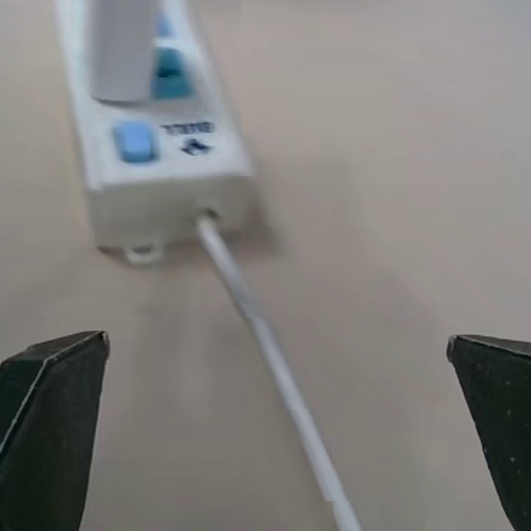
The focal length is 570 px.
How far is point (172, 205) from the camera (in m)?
0.203
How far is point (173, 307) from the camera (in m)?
0.211
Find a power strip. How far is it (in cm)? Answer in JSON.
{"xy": [163, 155], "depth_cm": 19.8}
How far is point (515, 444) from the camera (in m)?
0.082
